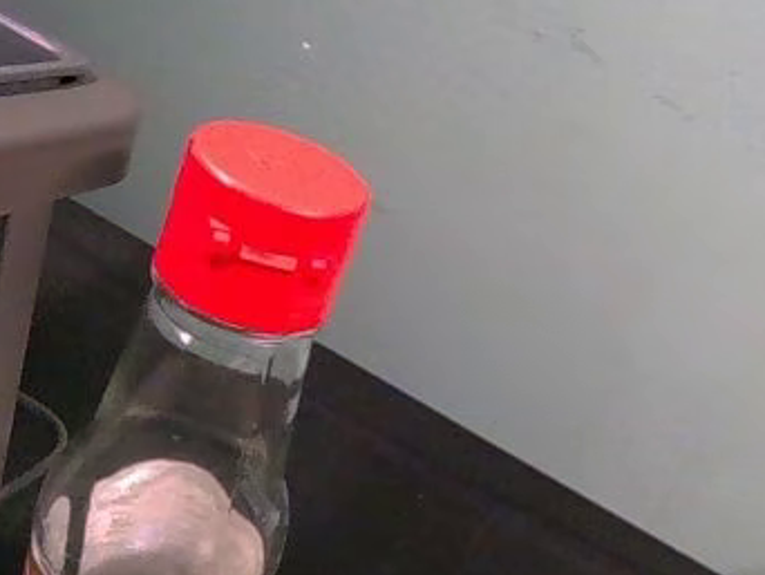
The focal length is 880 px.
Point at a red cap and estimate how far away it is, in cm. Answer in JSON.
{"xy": [269, 206], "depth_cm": 12.9}
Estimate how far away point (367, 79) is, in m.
0.676
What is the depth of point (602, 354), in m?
0.710
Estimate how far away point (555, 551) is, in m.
0.395
